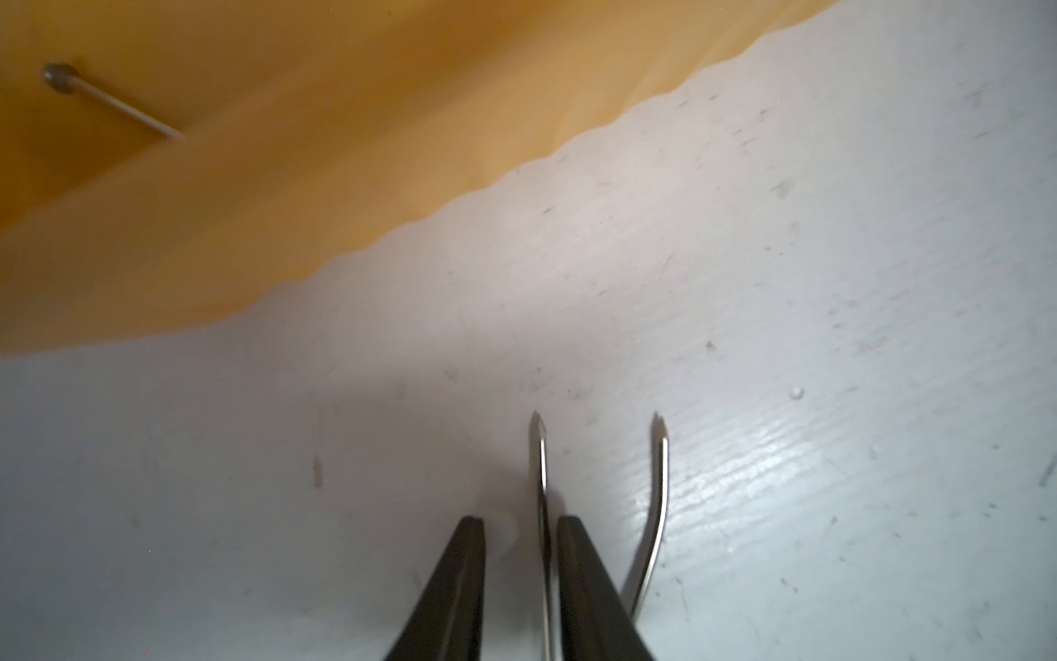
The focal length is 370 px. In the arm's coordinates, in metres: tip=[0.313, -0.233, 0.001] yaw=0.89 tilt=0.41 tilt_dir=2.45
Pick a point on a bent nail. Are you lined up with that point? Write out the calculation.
Bent nail: pixel (658, 504)
Spot straight below the gripper: (523, 533)
Offset right in the image ≈ 0.032 m
Offset up in the image ≈ 0.011 m
Image right, in the arm's axes = (cos(yaw), sin(yaw)) = (cos(0.89), sin(0.89)) = (0.629, 0.777)
Image up, in the arm's axes = (-sin(yaw), cos(yaw)) = (-0.777, 0.629)
Move = offset right * image right + offset up * image up = 0.032 * (0.629, 0.777) + 0.011 * (-0.777, 0.629) = (0.012, 0.032) m
New position = tip + move = (0.313, -0.233) + (0.012, 0.032) = (0.325, -0.201) m
Distance to move = sqrt(0.012^2 + 0.032^2) = 0.034 m
Lined up (within 0.02 m)? 0.034 >= 0.02, so no
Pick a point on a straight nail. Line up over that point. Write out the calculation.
Straight nail: pixel (541, 469)
Spot straight below the gripper: (523, 533)
Offset right in the image ≈ 0.004 m
Offset up in the image ≈ 0.019 m
Image right, in the arm's axes = (cos(yaw), sin(yaw)) = (cos(0.89), sin(0.89)) = (0.629, 0.777)
Image up, in the arm's axes = (-sin(yaw), cos(yaw)) = (-0.777, 0.629)
Move = offset right * image right + offset up * image up = 0.004 * (0.629, 0.777) + 0.019 * (-0.777, 0.629) = (-0.012, 0.015) m
New position = tip + move = (0.313, -0.233) + (-0.012, 0.015) = (0.301, -0.218) m
Distance to move = sqrt((-0.012)^2 + 0.015^2) = 0.019 m
Lined up already (within 0.02 m)? 0.019 < 0.02, so yes
